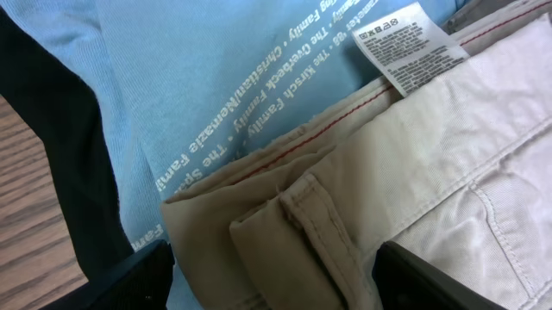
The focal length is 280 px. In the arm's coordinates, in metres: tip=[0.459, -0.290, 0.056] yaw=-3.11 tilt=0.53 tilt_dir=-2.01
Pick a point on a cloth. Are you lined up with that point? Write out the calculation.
Cloth: at (50, 98)
Going straight down, the gripper lands at: (272, 256)
Error right in the picture ≈ -0.091 m
Error up in the picture ≈ 0.061 m
Picture right, in the arm's axes = (cos(yaw), sin(yaw)) = (cos(-3.11), sin(-3.11)) = (-1.000, -0.032)
Picture up, in the arm's axes = (-sin(yaw), cos(yaw)) = (0.032, -1.000)
Move = error right × picture right + error up × picture up = -0.091 × (-1.000, -0.032) + 0.061 × (0.032, -1.000) = (0.093, -0.058) m
Goal = tip + move = (0.459, -0.290) + (0.093, -0.058) = (0.552, -0.348) m
Length of the move = √(0.093² + (-0.058)²) = 0.110 m
Lined up (within 0.02 m)? 0.110 ≥ 0.02, so no
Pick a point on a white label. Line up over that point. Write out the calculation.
White label: at (410, 50)
Going straight down, the gripper lands at: (272, 256)
Error right in the picture ≈ 0.060 m
Error up in the picture ≈ 0.079 m
Picture right, in the arm's axes = (cos(yaw), sin(yaw)) = (cos(-3.11), sin(-3.11)) = (-1.000, -0.032)
Picture up, in the arm's axes = (-sin(yaw), cos(yaw)) = (0.032, -1.000)
Move = error right × picture right + error up × picture up = 0.060 × (-1.000, -0.032) + 0.079 × (0.032, -1.000) = (-0.057, -0.081) m
Goal = tip + move = (0.459, -0.290) + (-0.057, -0.081) = (0.402, -0.371) m
Length of the move = √((-0.057)² + (-0.081)²) = 0.099 m
Lined up to begin with (within 0.02 m)? 0.099 ≥ 0.02, so no
